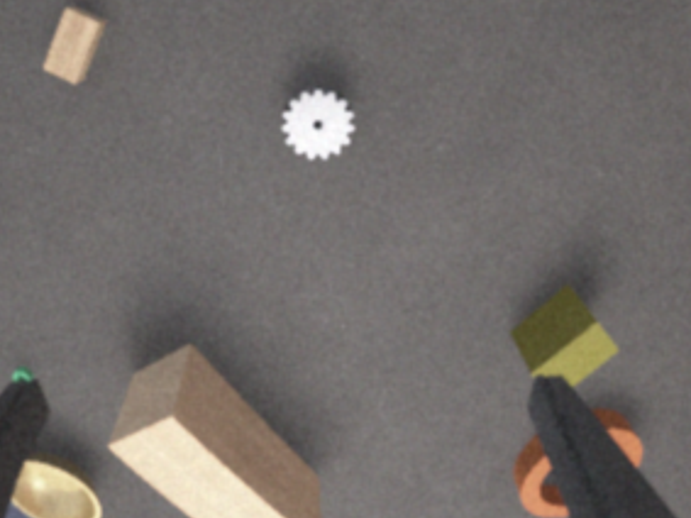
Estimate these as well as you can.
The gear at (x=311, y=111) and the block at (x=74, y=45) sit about 12.5 centimetres from each other.
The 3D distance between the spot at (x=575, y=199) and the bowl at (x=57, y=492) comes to 44.8 centimetres.
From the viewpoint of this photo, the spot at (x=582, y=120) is 29.3 centimetres away.
